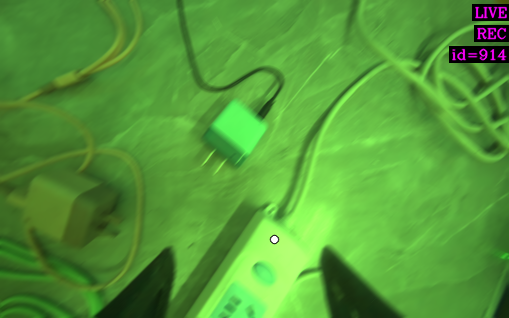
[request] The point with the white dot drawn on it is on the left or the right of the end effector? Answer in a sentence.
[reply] The side of the gripper that the point with the white dot drawn on it is on is the right.
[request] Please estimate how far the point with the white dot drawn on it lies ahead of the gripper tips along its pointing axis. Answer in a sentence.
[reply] Measured along the approach axis, the fingertips are short of the point with the white dot drawn on it by 3.9cm.
